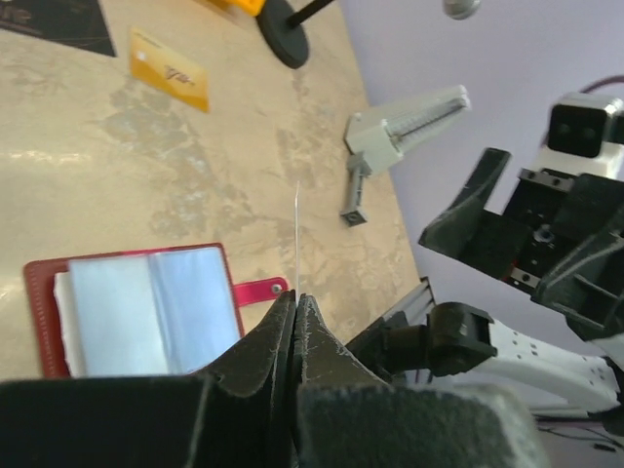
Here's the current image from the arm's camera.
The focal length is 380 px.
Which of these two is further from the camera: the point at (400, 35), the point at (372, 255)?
The point at (400, 35)
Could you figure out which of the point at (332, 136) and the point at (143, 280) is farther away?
The point at (332, 136)
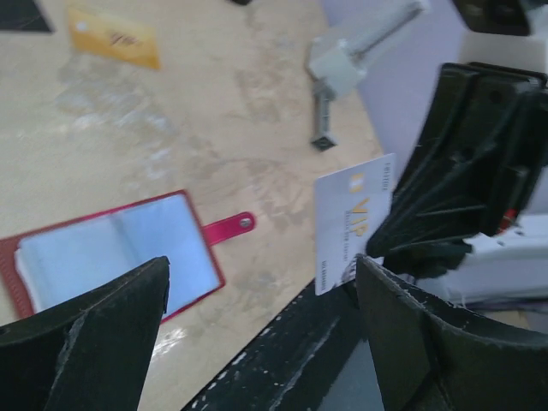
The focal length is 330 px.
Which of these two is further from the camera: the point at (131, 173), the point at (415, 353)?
The point at (131, 173)
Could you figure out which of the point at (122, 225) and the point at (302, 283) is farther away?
The point at (302, 283)
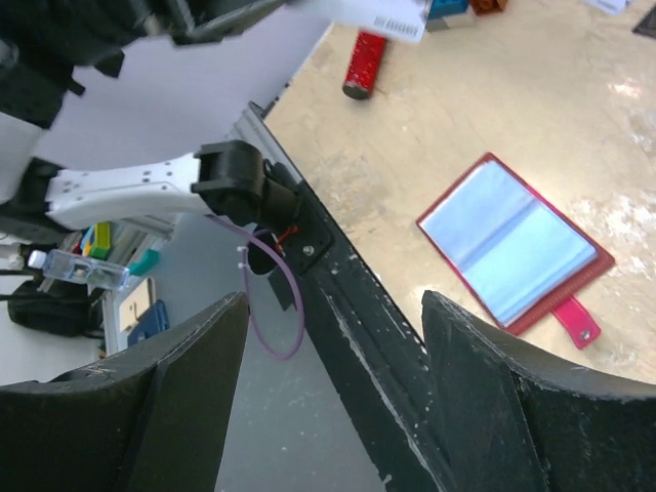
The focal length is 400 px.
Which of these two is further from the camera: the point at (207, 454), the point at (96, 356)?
The point at (96, 356)
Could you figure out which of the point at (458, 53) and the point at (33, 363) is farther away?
The point at (33, 363)
